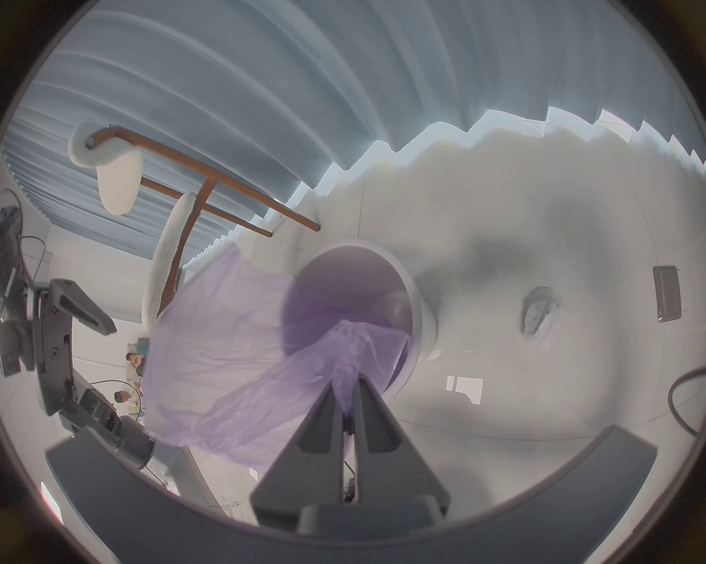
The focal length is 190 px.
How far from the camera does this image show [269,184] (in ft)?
2.42

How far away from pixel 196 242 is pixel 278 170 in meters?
1.33

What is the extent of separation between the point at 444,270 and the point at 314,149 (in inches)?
24.12

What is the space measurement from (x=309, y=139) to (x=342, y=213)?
302 millimetres

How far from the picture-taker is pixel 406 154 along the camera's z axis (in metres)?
0.54

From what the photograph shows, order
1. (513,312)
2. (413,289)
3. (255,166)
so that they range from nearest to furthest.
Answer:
(413,289)
(513,312)
(255,166)

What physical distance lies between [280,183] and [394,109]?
1.853 feet

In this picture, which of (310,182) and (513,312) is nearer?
(513,312)

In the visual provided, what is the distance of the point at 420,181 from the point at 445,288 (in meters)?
0.32

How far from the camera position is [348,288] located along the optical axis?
14.53 inches

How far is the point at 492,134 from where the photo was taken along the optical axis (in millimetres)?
375

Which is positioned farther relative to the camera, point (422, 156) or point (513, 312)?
point (422, 156)

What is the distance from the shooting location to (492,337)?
308mm

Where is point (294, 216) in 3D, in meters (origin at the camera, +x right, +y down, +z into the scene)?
(-0.187, -0.214, 0.591)

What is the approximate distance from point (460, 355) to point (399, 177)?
1.672 ft

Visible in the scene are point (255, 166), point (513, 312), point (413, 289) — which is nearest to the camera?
point (413, 289)

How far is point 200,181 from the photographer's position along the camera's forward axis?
25.98 inches

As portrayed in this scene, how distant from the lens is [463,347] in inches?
13.27

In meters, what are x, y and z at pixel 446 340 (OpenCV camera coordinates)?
(0.195, 0.121, 0.360)

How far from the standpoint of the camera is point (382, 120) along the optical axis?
41.1 centimetres

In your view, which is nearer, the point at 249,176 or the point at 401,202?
the point at 401,202

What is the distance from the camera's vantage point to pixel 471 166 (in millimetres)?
402

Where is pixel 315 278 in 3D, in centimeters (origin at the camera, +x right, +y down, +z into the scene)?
(-6.0, -0.6, 31.4)
